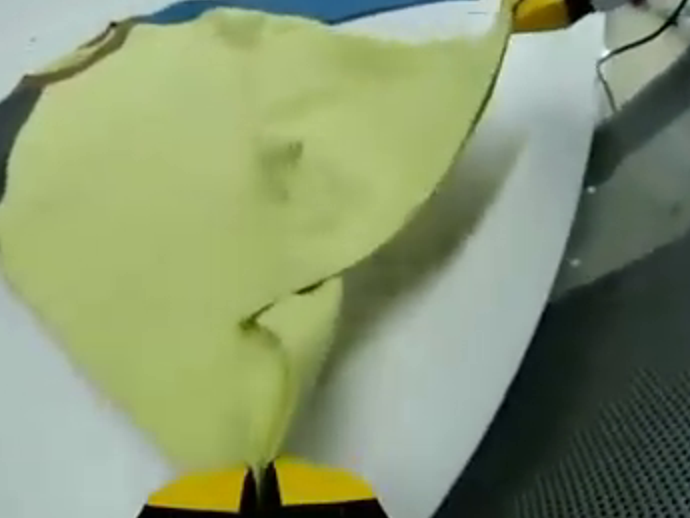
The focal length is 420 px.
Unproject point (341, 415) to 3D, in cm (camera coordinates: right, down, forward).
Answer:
(0.0, 6.7, 17.7)

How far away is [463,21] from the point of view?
0.415 metres

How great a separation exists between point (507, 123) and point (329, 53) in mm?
149

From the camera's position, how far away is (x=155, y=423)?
0.163 m

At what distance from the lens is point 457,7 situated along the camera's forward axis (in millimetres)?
440

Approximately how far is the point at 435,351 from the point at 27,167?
0.292 m

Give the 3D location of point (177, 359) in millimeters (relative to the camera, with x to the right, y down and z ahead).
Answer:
(-75, 46, 178)

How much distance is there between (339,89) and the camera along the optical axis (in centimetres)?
29.2

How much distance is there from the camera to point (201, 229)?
0.218m

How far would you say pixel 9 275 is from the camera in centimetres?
19.2

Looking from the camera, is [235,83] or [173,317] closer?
[173,317]

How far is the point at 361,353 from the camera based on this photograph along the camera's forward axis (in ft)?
0.637

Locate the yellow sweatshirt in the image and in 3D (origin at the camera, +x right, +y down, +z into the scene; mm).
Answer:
(225, 169), at (-70, -54, 243)

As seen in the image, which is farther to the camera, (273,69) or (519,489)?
(273,69)

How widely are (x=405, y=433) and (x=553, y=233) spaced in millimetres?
157

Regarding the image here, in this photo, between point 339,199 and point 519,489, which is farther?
point 339,199

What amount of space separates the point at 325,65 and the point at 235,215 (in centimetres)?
15.6

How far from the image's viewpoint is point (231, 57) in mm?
319
